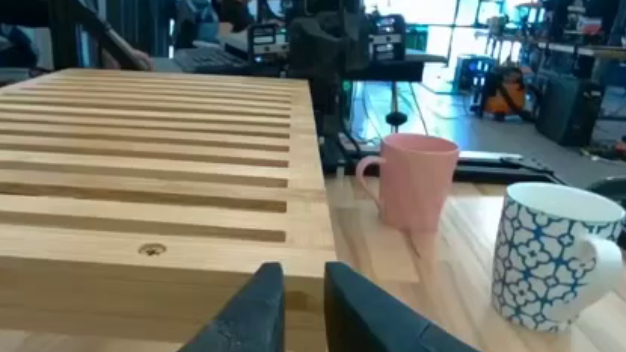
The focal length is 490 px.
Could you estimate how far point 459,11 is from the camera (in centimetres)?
502.9

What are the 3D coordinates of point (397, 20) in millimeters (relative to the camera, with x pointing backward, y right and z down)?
(-584, 95, -179)

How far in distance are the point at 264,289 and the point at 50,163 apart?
6.14 inches

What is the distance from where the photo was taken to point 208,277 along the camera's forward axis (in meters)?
0.12

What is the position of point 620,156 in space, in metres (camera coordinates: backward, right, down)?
(-4.122, 2.417, -0.149)

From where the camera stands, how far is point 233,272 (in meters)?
0.12

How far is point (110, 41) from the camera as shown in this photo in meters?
0.68

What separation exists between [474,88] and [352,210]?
15.894ft

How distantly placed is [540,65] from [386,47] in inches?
189.25

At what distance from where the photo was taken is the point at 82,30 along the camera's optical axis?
0.69 metres

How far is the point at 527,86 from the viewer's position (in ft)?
15.78

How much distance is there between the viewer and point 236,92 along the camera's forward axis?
40.4cm

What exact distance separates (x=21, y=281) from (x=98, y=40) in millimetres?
645

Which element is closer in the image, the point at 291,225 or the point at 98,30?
the point at 291,225

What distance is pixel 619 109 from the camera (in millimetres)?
4688

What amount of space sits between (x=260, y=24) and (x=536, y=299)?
0.39 m

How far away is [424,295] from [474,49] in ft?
16.57

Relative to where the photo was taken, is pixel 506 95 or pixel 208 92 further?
pixel 506 95

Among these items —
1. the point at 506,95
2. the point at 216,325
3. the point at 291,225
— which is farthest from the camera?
the point at 506,95

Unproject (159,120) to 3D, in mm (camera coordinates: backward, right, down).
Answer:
(-295, -96, -34)

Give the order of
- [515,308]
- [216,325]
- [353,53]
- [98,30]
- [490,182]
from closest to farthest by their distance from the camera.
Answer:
1. [216,325]
2. [515,308]
3. [353,53]
4. [98,30]
5. [490,182]

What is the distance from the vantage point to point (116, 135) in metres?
0.25
